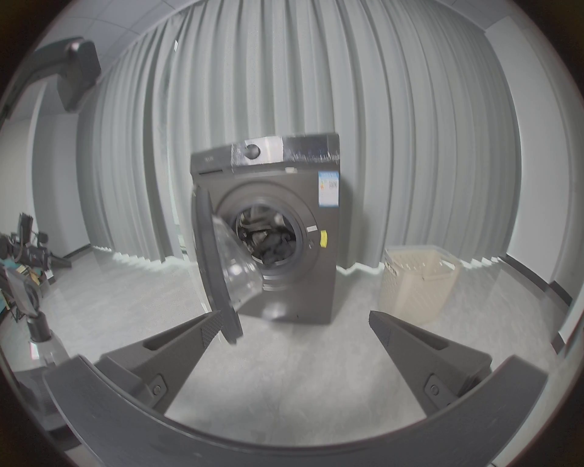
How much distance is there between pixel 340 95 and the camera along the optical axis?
80.2 cm

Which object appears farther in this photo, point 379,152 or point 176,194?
point 176,194

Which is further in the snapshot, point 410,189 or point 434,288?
point 410,189

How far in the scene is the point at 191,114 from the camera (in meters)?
0.915

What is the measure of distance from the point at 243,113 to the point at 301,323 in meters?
1.394

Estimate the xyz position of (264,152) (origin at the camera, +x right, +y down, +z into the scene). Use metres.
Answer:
(-0.094, -0.277, 0.501)

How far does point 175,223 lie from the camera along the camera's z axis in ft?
4.079

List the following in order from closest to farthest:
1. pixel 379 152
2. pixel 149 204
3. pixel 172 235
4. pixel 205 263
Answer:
pixel 205 263, pixel 379 152, pixel 149 204, pixel 172 235

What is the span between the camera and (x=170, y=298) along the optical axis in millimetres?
912

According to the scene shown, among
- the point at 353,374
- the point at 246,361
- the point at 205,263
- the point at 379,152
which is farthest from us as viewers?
the point at 379,152

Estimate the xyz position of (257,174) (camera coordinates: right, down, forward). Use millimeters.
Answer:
(-124, -208, 534)

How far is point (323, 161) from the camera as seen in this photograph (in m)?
0.482

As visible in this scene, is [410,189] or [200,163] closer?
[200,163]

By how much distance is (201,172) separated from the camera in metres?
0.563

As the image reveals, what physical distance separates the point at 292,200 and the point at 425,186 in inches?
40.66

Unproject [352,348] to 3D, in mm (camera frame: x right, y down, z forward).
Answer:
(274, 523, 594)

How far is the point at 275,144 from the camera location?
1.606ft

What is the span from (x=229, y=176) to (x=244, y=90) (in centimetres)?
87.5

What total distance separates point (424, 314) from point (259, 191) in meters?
0.977

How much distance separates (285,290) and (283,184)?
1.487 ft

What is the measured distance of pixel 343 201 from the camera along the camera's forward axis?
1.039 meters

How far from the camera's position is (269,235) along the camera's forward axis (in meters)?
0.822

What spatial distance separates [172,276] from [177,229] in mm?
430
